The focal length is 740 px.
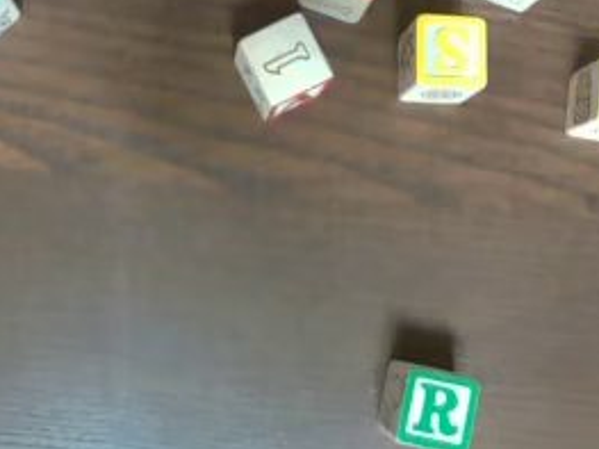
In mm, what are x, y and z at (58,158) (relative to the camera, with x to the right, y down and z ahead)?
(-104, -29, 314)

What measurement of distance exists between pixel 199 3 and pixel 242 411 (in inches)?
7.09

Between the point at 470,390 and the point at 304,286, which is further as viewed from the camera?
the point at 304,286

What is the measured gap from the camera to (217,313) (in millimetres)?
318

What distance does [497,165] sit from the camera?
34.1 centimetres

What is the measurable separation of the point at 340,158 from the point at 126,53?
105 millimetres

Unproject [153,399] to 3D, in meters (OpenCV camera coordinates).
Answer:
(-0.062, 0.074, 0.312)

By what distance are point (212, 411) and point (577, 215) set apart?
186 mm

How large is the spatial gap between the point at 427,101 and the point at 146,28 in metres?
0.129

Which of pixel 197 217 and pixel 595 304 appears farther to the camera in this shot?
pixel 595 304

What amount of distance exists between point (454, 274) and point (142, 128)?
152mm

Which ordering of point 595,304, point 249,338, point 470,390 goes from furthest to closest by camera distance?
point 595,304
point 249,338
point 470,390

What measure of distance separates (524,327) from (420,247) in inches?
2.33

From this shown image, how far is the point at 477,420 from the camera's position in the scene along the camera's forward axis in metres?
0.331

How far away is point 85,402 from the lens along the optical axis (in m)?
0.308

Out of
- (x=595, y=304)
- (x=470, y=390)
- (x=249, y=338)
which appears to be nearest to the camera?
(x=470, y=390)

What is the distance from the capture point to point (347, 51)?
1.101 ft

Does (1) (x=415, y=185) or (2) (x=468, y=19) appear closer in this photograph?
(2) (x=468, y=19)

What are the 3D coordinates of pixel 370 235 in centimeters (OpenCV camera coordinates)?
(3.1, 0.5, 33.0)

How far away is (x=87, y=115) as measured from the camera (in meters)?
0.317

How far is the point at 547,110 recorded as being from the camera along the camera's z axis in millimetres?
347

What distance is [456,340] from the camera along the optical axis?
13.09 inches

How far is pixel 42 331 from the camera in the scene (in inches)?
12.11
